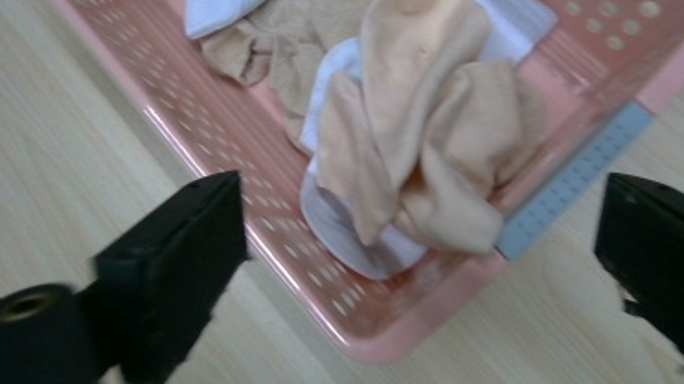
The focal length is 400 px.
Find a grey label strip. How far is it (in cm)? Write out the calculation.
Position in the image: (572, 180)
Edges: (499, 251), (642, 108)
Size in the image = sqrt((642 - 499)^2 + (251 - 108)^2) = 202 px
Physical size ≈ 7.8 cm
Depth = focal length * physical size / size in the image = 400 * 7.8 / 202 = 15.4 cm
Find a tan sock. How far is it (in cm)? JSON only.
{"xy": [280, 45], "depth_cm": 23.7}
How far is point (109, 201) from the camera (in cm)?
24.8
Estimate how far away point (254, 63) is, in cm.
24.6
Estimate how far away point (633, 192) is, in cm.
8.1
